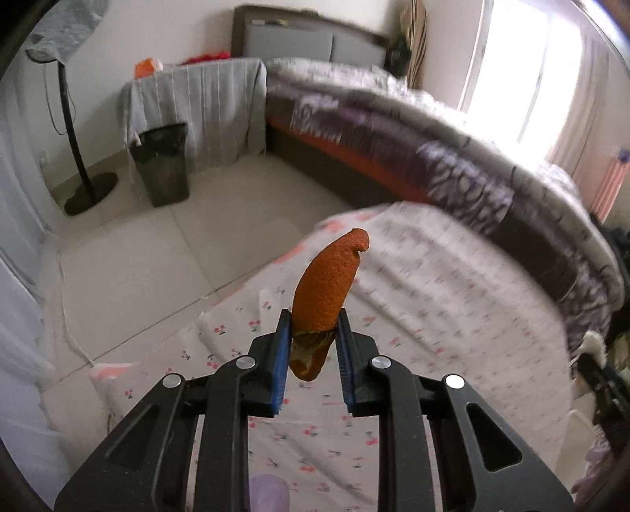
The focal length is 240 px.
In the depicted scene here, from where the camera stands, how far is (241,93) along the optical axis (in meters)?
0.90

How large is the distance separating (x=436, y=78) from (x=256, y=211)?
2.50 m

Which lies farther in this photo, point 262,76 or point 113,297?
point 262,76

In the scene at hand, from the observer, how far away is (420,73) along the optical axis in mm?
1884

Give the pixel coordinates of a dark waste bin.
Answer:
(162, 166)

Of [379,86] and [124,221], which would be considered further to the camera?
[379,86]

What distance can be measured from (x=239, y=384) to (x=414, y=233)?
0.44 meters

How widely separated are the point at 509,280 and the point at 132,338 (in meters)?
0.89

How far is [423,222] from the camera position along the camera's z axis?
46.6 cm

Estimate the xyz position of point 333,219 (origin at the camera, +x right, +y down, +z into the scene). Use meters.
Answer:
(0.037, -0.075, 0.475)

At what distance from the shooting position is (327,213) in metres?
0.89

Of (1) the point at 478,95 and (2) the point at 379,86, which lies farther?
(1) the point at 478,95

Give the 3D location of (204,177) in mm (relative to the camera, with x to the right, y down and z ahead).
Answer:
(-507, -371, 987)

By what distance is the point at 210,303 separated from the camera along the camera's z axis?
0.58 metres

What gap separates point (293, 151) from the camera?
1029 mm

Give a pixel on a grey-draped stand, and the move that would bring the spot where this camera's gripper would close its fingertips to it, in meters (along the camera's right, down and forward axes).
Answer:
[205, 106], offset (-0.480, -0.697, 0.704)

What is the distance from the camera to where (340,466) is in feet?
0.59

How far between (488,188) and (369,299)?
46.9 cm

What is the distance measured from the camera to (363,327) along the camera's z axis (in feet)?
0.98
